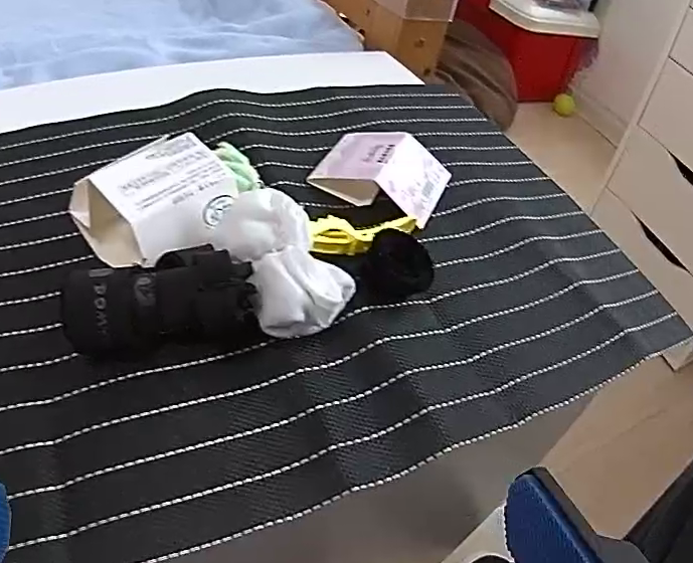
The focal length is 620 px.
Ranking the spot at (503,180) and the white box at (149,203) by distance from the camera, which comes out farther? The spot at (503,180)
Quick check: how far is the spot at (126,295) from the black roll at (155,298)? 13 millimetres
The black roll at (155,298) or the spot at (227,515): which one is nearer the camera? The spot at (227,515)
